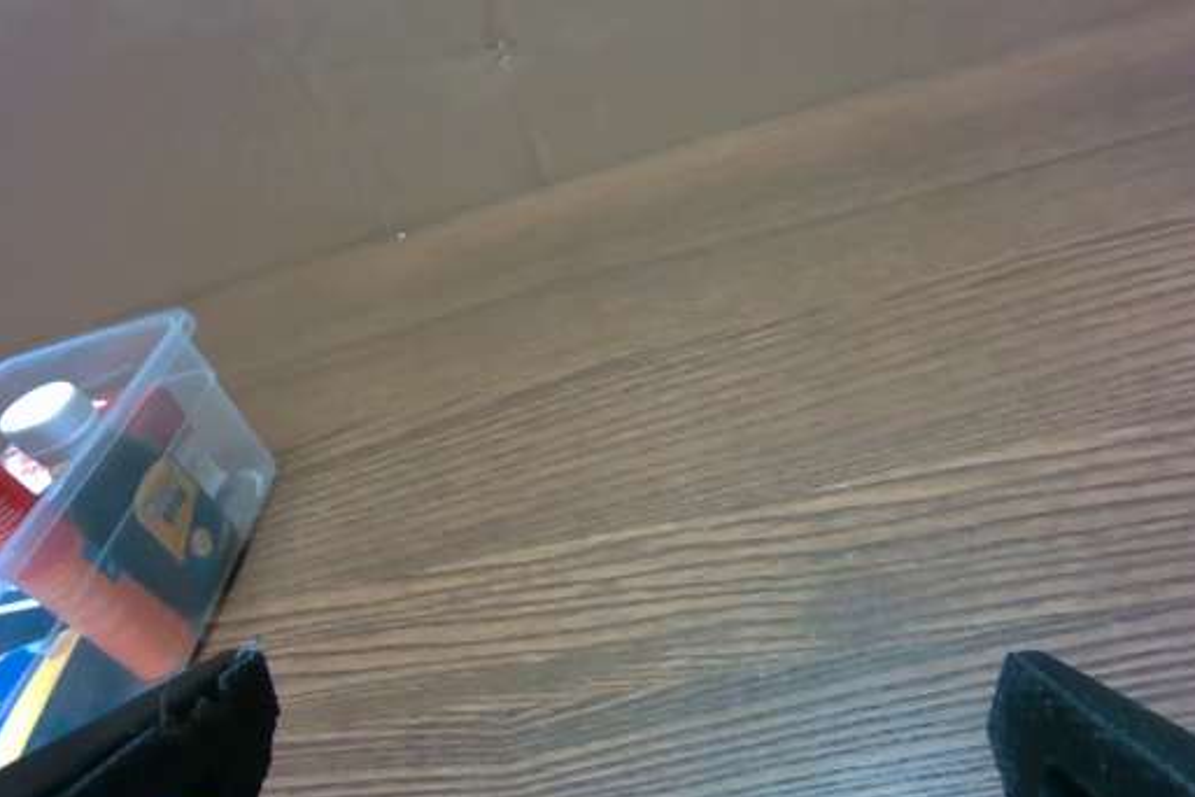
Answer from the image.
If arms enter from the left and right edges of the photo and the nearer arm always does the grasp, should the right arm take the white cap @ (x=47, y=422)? No.
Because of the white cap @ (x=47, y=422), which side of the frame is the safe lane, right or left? Right.
